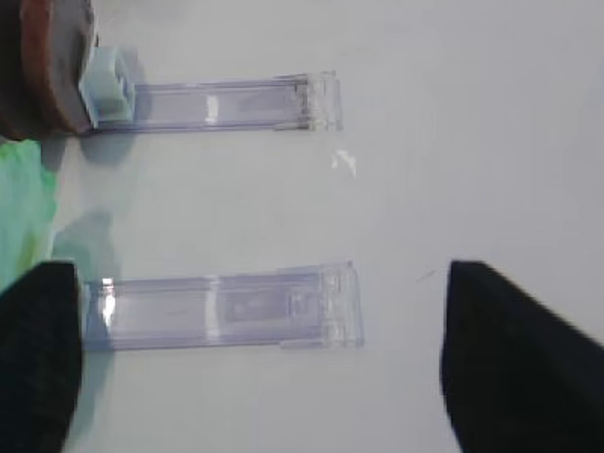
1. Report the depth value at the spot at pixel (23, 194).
~30.3 centimetres.
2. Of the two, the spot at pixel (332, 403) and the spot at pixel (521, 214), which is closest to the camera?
The spot at pixel (332, 403).
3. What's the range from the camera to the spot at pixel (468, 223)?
~37.7 centimetres.
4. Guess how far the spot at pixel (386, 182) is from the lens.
~39.0 centimetres.
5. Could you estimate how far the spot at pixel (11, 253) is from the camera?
~28.7 centimetres.
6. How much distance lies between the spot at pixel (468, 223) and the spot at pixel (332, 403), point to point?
~11.5 centimetres.
